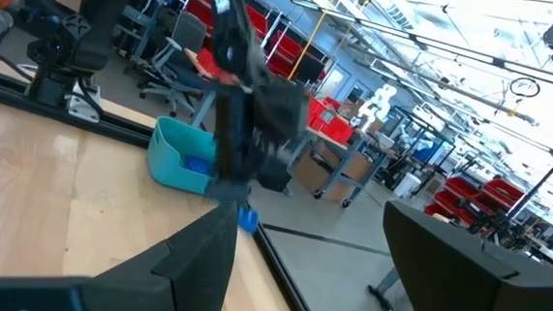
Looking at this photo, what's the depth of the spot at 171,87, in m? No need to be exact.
It's 3.47 m away.

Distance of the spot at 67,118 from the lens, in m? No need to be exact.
Looks like 0.54 m.

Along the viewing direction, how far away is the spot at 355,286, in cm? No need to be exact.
Approximately 249 cm.

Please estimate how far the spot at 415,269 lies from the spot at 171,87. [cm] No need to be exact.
I'd say 367 cm.

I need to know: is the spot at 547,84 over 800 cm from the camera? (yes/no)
No

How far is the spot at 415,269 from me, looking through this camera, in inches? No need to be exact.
Looks like 3 in.

